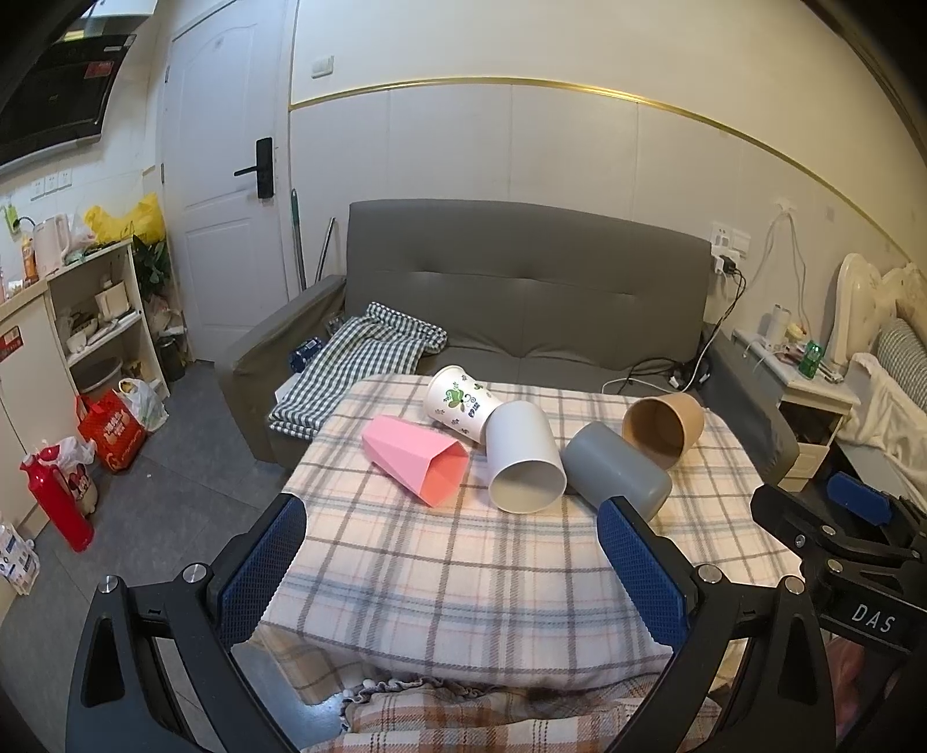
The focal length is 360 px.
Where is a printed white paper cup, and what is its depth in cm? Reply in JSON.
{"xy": [458, 401], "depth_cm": 38.6}
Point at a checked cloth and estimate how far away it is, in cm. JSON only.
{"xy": [384, 341], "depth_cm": 96.0}
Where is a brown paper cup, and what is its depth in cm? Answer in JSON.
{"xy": [664, 427], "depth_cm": 39.9}
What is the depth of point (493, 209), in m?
0.93
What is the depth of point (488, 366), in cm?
98.5
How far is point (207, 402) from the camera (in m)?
1.36
